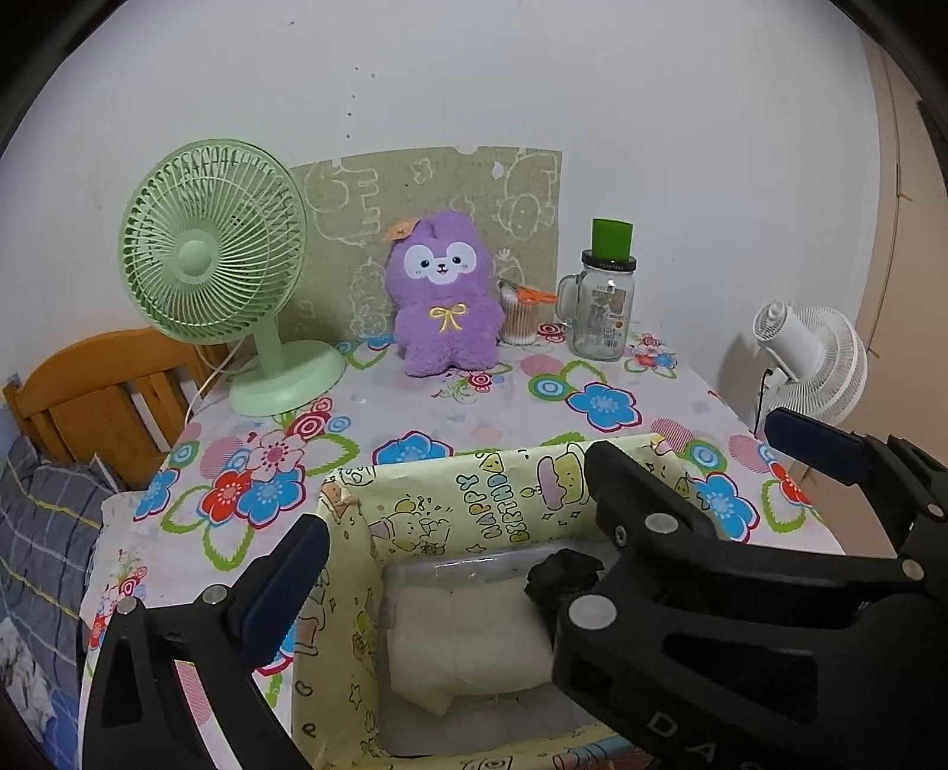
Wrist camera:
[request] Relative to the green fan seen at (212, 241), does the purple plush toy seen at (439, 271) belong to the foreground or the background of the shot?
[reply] the background
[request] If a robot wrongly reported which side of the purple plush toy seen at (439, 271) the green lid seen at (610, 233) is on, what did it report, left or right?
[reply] left
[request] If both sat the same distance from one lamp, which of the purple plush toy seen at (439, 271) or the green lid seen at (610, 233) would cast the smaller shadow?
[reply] the green lid
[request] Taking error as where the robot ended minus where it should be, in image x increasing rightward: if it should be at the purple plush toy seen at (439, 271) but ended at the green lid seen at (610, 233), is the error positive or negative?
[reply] positive
